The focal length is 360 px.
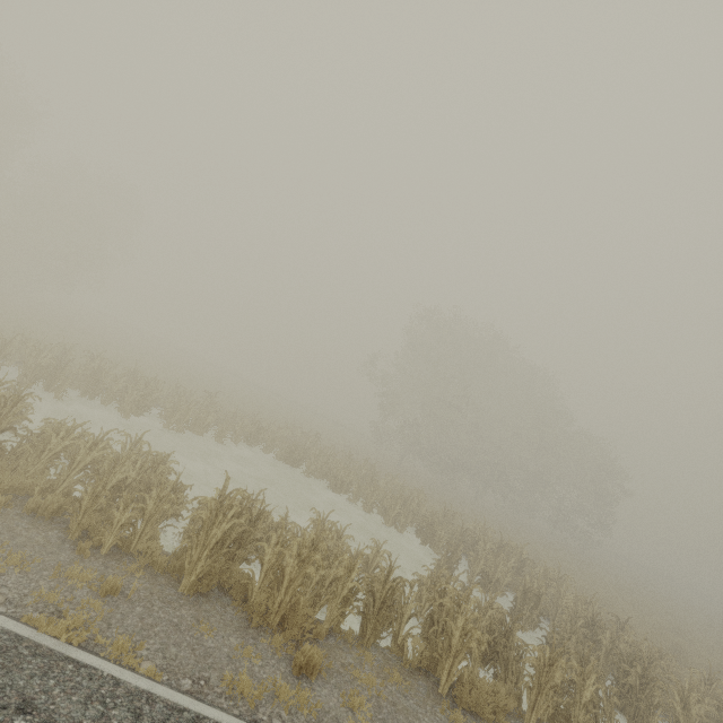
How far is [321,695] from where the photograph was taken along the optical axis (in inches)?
237

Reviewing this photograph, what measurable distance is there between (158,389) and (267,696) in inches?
624

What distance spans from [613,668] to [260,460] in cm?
1734

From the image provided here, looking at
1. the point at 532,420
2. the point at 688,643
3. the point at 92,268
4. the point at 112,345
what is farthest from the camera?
the point at 92,268

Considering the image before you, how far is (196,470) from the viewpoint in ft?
50.4

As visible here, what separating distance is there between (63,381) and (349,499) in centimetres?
1387

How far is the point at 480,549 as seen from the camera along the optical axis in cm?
1688

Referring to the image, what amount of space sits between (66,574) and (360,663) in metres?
5.61

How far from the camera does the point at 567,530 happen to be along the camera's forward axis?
34.6 m

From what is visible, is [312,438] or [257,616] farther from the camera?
[312,438]

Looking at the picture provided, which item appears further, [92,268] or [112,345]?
[92,268]

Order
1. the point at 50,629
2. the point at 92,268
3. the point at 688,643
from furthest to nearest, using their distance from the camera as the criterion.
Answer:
the point at 92,268 → the point at 688,643 → the point at 50,629

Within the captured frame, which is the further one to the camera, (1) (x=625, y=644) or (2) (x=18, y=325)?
(2) (x=18, y=325)

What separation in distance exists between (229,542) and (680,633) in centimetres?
2913

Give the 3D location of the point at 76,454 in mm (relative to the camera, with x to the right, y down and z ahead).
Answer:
(-7052, 2304, 8938)

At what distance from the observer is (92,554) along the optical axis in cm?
682

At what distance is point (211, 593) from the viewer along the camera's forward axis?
7.23 meters

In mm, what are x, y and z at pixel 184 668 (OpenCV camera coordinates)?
(-2640, 4580, 5398)

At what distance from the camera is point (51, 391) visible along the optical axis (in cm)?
1499
